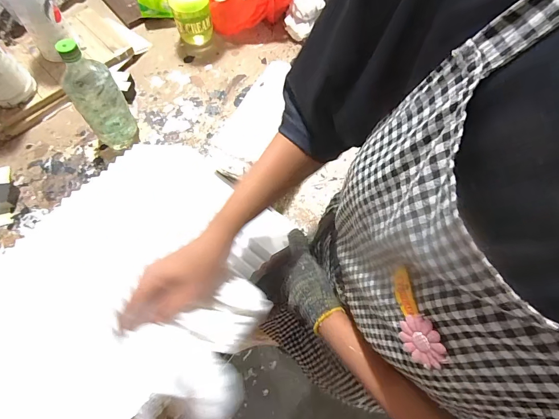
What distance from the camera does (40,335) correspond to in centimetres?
41.8

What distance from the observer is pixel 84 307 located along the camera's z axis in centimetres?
44.3

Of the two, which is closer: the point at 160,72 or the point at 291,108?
the point at 291,108

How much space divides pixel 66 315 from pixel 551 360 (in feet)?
1.674

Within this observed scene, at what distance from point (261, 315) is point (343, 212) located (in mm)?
136

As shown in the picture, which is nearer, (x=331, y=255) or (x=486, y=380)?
(x=486, y=380)

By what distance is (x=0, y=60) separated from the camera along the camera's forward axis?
1.831ft

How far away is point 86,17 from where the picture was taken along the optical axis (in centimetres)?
70.4

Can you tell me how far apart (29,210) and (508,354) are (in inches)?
27.51

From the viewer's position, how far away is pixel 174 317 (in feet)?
1.017

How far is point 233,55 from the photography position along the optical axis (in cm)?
72.3

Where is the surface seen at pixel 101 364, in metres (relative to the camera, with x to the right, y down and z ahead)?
(-0.227, 0.198, 0.403)

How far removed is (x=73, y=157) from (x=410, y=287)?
25.25 inches

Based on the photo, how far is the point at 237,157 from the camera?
1.673 feet

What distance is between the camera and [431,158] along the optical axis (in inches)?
8.03

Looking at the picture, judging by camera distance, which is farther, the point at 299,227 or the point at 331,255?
the point at 299,227

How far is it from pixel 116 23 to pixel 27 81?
9.46 inches

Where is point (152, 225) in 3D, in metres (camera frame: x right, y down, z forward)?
(-0.211, 0.026, 0.530)

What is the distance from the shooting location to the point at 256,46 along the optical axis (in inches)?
29.10

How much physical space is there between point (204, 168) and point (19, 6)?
420 millimetres

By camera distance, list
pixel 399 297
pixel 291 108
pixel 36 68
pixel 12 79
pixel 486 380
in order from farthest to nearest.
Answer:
pixel 36 68 → pixel 12 79 → pixel 291 108 → pixel 399 297 → pixel 486 380

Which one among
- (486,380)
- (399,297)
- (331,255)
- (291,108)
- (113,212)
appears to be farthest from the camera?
(113,212)

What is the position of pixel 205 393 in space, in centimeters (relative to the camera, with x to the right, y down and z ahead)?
(-7.0, 17.2, 29.7)
